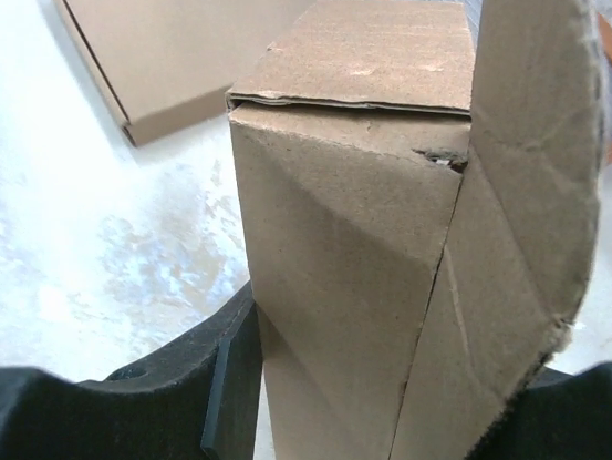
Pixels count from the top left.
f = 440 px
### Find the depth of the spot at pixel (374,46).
10.9cm

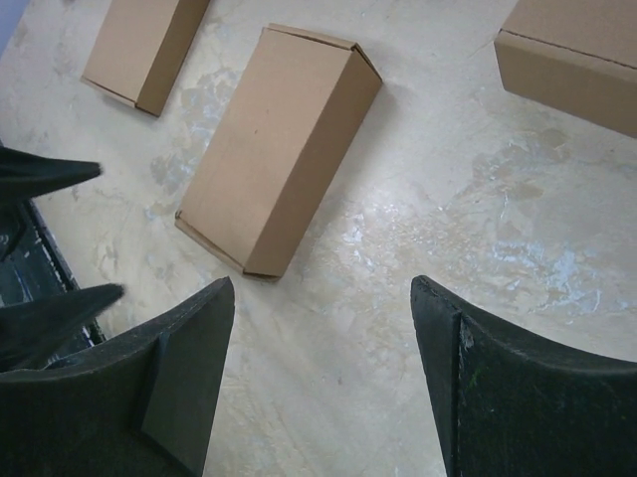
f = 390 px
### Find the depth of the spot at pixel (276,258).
31.3cm

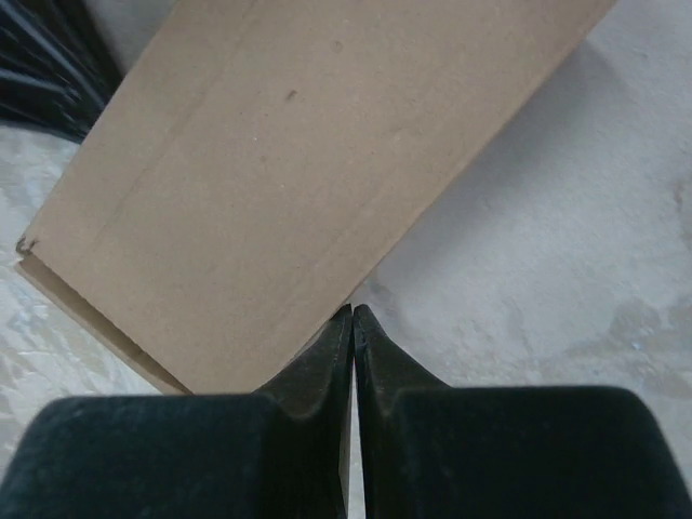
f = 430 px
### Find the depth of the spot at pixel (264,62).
11.8cm

